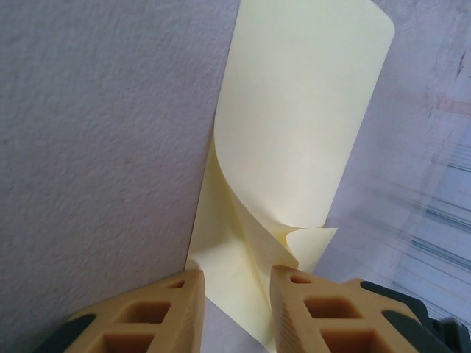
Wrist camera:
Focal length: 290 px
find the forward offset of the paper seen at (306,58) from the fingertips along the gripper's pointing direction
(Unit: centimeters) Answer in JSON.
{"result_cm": 3.2}
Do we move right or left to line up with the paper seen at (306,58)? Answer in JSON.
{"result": "right"}
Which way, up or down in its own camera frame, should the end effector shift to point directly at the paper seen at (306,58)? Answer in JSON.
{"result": "up"}
